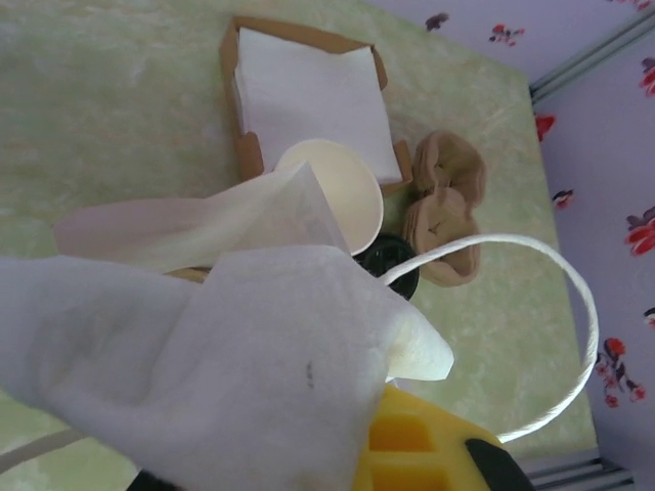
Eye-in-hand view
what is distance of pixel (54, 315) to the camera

0.071m

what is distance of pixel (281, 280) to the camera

0.072m

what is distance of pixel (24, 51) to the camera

0.392m

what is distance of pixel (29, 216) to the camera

0.358m

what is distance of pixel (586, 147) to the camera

0.773m

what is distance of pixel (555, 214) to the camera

0.814m

